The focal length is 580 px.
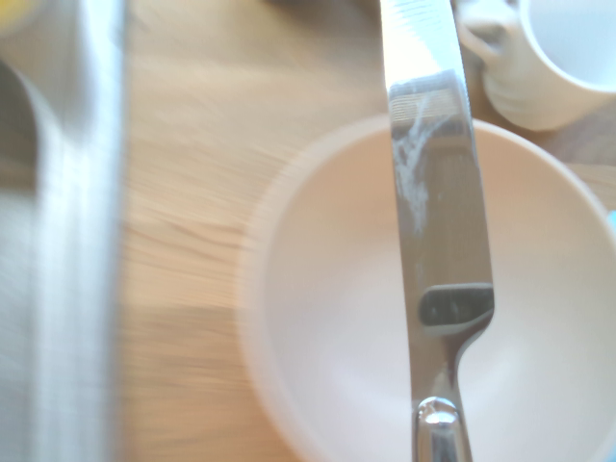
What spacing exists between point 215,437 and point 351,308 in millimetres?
107

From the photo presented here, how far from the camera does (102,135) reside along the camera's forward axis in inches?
13.84

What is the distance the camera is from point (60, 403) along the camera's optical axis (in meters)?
0.327

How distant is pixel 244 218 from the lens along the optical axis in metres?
0.354

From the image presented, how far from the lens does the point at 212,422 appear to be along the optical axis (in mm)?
337

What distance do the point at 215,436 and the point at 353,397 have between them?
83 mm

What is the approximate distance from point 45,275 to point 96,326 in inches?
1.63

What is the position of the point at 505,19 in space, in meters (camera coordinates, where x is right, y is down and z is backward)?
(0.114, -0.123, -0.340)

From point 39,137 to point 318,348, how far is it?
206 mm

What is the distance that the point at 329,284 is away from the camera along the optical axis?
0.335 metres

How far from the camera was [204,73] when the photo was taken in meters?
0.366

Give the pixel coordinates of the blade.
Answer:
(435, 184)

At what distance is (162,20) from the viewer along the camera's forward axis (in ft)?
1.210

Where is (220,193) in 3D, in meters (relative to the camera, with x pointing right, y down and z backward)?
(-0.053, -0.023, -0.354)

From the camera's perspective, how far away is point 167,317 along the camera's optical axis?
1.117ft
